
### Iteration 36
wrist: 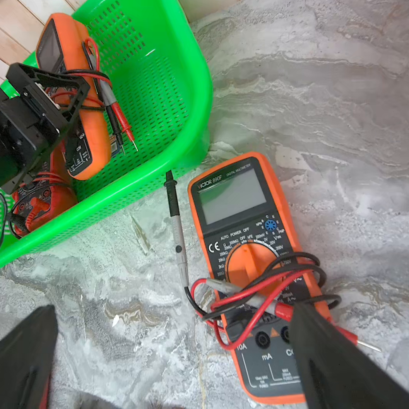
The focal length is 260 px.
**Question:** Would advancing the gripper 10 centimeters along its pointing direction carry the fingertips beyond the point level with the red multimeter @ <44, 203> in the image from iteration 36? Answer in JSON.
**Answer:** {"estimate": false}


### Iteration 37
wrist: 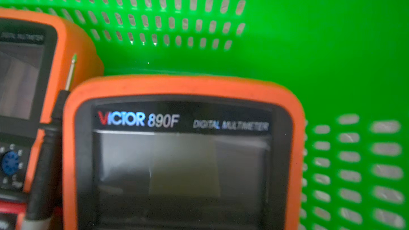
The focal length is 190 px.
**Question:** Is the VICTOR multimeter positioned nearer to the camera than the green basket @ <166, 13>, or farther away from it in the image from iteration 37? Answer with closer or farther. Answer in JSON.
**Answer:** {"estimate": "closer"}

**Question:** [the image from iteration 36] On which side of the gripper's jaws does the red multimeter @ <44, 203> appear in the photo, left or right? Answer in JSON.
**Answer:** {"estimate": "left"}

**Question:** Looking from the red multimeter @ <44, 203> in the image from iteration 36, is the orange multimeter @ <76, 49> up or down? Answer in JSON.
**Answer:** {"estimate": "up"}

